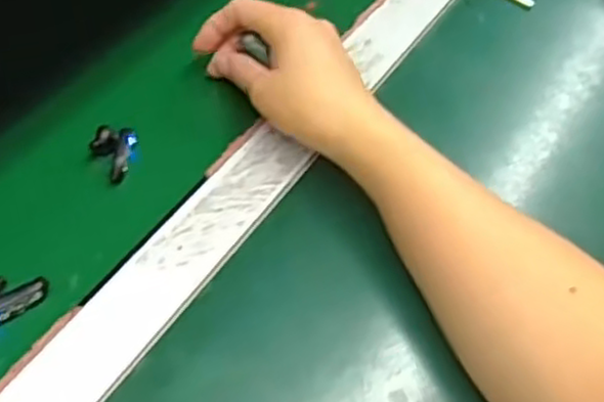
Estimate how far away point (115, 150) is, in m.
0.446
